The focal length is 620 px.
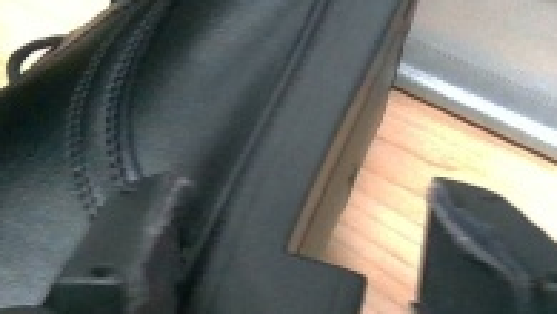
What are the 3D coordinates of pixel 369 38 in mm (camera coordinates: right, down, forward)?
(20, -26, 142)

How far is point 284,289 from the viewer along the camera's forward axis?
0.392 ft

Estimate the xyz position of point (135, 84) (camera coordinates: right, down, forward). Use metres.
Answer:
(-0.032, -0.016, 0.140)

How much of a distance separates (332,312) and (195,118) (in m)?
0.051

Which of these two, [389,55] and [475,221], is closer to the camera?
[475,221]

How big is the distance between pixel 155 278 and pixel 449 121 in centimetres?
18.3

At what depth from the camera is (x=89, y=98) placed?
138mm

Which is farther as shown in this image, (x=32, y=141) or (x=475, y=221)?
(x=32, y=141)

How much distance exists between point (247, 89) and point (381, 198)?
0.316 ft

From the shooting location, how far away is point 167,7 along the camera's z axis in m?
0.151

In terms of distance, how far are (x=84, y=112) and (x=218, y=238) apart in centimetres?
5.1

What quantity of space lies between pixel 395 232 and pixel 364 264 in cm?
1.7

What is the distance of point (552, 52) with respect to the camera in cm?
26.2

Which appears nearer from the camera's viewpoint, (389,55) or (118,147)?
(118,147)

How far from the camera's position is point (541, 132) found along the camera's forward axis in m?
0.233

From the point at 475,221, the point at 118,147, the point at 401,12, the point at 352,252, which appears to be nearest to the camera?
the point at 475,221

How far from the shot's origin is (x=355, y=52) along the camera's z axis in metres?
0.140

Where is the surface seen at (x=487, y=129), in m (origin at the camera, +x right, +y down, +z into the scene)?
(0.078, -0.010, 0.240)

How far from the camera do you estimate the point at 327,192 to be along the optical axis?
131 millimetres

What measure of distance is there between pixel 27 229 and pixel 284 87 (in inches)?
2.41

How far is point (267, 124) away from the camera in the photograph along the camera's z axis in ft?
0.439

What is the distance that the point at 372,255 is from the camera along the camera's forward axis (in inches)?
8.11

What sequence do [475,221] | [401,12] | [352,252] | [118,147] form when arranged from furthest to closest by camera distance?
[352,252]
[401,12]
[118,147]
[475,221]
